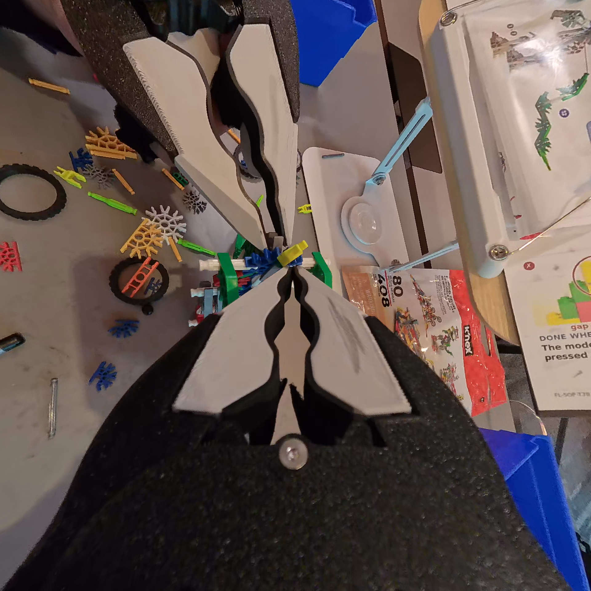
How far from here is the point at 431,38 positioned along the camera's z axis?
0.211 m

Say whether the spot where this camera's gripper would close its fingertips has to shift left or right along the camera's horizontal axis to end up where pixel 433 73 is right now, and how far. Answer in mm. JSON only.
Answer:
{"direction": "right", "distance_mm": 119}

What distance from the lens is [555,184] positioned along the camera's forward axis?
0.566 ft

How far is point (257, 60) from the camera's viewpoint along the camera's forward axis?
0.383 feet

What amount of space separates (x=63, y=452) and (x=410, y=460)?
0.251 meters

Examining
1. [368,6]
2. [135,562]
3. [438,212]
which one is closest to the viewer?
[135,562]

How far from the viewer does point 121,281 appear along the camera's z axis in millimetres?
218

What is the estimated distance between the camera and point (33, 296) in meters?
0.190

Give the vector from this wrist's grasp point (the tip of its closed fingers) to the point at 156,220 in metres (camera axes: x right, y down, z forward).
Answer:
(-0.134, -0.057, 0.085)

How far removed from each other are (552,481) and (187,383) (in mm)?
485

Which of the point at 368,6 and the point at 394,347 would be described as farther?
the point at 368,6

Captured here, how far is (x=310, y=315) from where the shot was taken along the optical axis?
0.331ft

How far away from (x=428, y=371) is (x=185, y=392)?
2.77 inches

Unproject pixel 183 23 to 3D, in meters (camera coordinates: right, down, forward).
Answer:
(-0.050, -0.121, 0.111)

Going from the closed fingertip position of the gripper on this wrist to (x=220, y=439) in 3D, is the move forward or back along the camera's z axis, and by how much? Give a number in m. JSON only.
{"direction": "back", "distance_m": 0.095}

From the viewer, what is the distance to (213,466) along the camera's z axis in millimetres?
49

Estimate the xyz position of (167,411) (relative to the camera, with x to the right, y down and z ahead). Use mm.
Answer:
(-33, 29, 63)

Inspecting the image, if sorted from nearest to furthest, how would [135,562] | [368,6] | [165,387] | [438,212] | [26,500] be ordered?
[135,562], [165,387], [26,500], [368,6], [438,212]

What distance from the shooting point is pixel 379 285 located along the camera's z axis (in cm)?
35.0

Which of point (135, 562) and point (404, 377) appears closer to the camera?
point (135, 562)

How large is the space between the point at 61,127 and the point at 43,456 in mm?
265

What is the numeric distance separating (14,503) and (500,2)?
1.677 ft

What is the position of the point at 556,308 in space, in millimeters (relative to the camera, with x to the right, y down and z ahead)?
(188, 9, 178)

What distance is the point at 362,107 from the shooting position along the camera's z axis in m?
0.410

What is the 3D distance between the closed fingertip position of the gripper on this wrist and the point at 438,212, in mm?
435

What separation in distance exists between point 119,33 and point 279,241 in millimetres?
104
